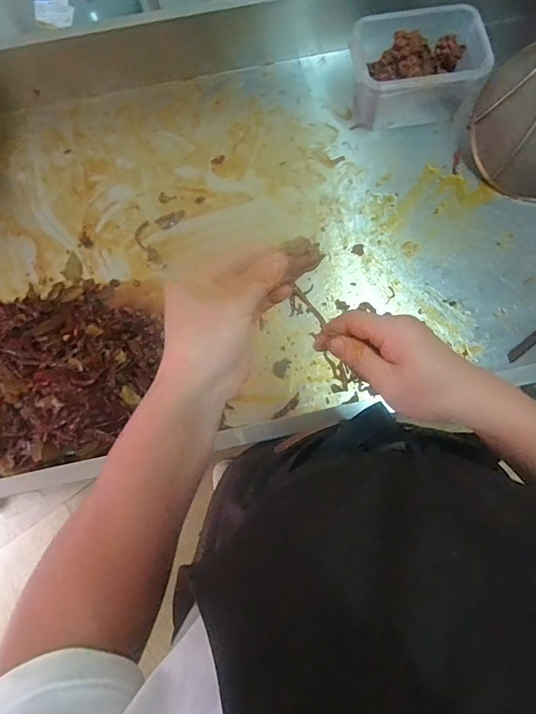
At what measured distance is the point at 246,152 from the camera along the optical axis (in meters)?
0.898

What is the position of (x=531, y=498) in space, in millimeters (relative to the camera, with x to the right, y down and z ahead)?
(168, 89, 302)

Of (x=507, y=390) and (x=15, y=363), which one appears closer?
(x=507, y=390)

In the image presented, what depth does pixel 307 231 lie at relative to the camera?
0.861m

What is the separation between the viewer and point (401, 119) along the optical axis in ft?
2.914

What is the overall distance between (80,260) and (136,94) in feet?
1.178

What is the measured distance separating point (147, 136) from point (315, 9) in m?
0.430

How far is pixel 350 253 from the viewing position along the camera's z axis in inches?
33.78

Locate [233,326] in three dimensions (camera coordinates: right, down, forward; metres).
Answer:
(-0.024, -0.022, 0.332)

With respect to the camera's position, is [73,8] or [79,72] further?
[73,8]

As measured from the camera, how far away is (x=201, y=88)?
91.9 centimetres

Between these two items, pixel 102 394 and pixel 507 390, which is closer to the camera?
pixel 507 390

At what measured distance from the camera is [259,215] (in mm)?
863

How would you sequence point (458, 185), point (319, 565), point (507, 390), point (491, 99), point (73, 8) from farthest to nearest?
point (73, 8)
point (458, 185)
point (491, 99)
point (507, 390)
point (319, 565)

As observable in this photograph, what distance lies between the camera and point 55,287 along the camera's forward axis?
2.840ft

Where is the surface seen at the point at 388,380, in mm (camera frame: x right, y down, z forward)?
(89, 16, 350)

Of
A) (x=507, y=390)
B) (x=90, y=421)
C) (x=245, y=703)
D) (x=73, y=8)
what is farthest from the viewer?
(x=73, y=8)

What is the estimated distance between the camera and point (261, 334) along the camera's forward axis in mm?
842

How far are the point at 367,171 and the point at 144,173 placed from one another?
0.430 meters

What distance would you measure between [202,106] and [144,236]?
29.3 centimetres

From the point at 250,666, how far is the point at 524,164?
0.892 meters

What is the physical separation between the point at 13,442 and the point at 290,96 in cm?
79.9

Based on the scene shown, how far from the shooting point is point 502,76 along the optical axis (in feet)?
2.528
